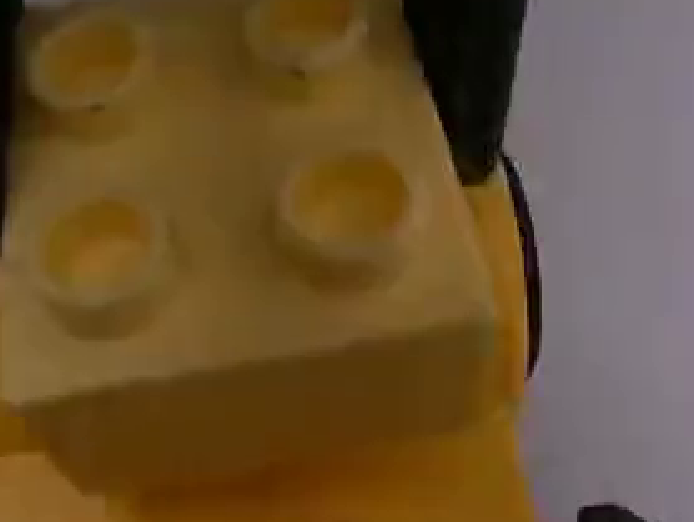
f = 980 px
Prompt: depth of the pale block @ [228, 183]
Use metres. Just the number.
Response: 0.07

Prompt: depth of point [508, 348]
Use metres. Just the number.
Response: 0.09

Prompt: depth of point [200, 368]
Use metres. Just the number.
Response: 0.07

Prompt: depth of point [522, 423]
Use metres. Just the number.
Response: 0.11

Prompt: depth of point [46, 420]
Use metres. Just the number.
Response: 0.07

